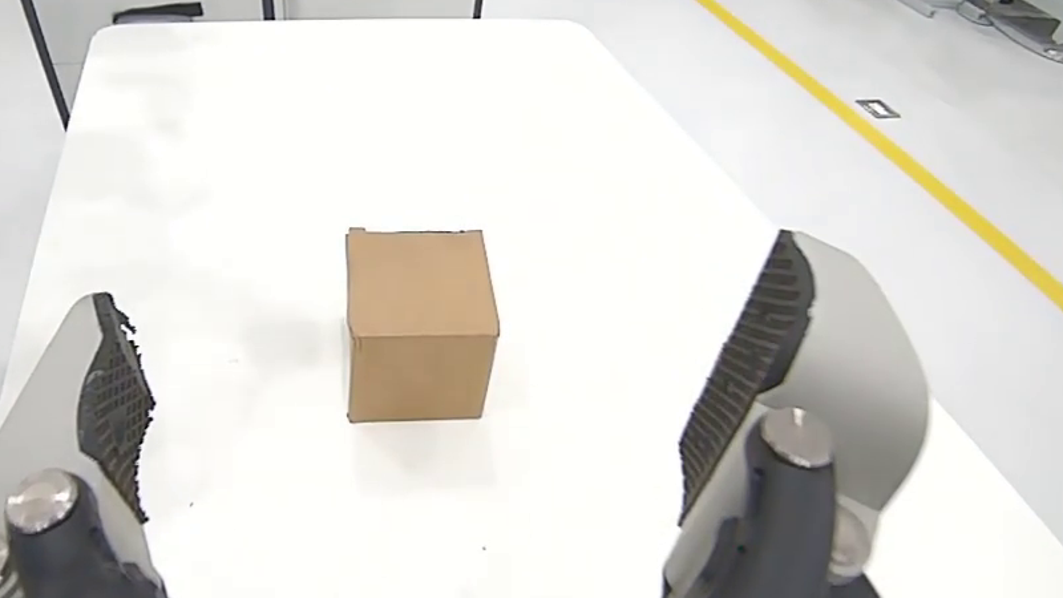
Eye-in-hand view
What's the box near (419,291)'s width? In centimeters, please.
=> 7.9
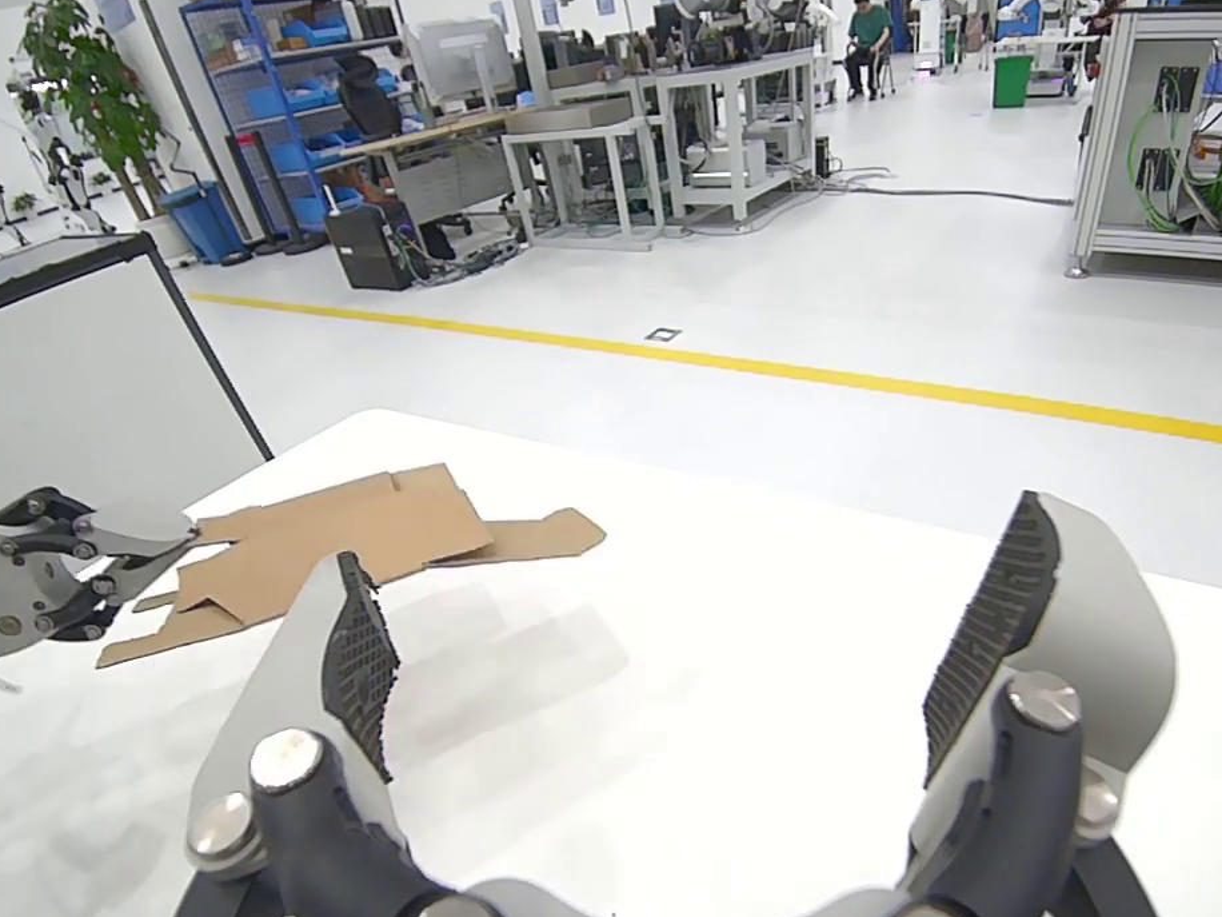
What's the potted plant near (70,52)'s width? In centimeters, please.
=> 45.4
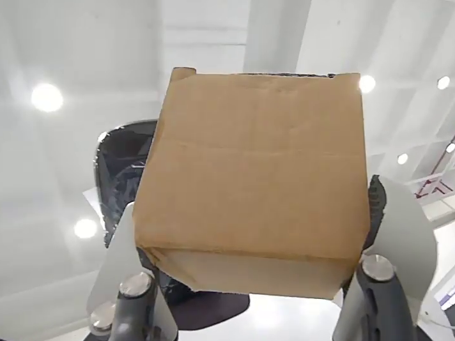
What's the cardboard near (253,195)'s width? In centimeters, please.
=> 7.8
